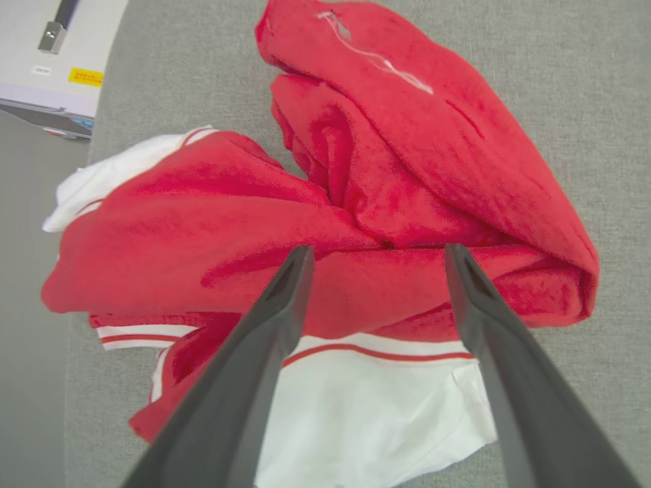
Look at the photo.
distance from camera to the white box located at <41, 60> - 46.6 cm
which nearer pixel <222, 232> vs pixel <339, 433> - Pixel <222, 232>
true distance the white box located at <41, 60> to the garment located at <366, 224> - 57.3 cm
the garment located at <366, 224> distance to camera - 13.7 cm
pixel <551, 177> depth value - 12.5 cm
pixel <39, 119> depth - 53.9 cm
pixel <39, 119> / pixel <222, 232> distance - 60.4 cm
